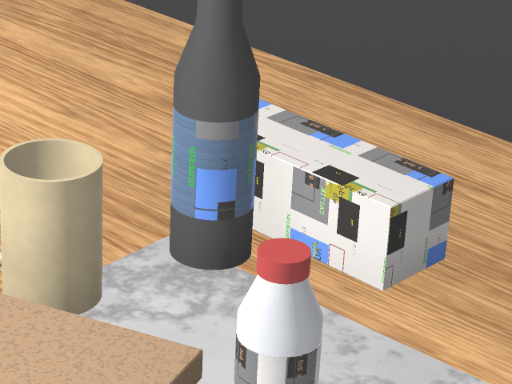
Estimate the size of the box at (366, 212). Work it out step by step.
Real size ≈ 15.0 cm
Opposite edges: (256, 168), (446, 245)
Size in the image = √((446 − 256)² + (245 − 168)²) = 205 px
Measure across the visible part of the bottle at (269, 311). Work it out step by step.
Real size ≈ 4.8 cm
Opposite edges: (238, 310), (322, 314)
Size in the image = √((322 − 238)² + (314 − 310)²) = 84 px
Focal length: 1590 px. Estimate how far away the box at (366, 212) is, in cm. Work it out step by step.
Distance = focal length × real size / size in the image = 1590 × 15.0 / 205 = 116.3 cm
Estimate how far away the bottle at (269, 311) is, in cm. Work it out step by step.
Distance = focal length × real size / size in the image = 1590 × 4.8 / 84 = 90.9 cm
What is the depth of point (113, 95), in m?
1.42
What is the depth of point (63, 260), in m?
1.05
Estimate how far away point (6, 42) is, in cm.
152.8
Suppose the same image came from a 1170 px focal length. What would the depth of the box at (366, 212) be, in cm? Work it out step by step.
Distance = focal length × real size / size in the image = 1170 × 15.0 / 205 = 85.6 cm
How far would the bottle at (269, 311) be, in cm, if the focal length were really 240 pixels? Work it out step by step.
Distance = focal length × real size / size in the image = 240 × 4.8 / 84 = 13.7 cm
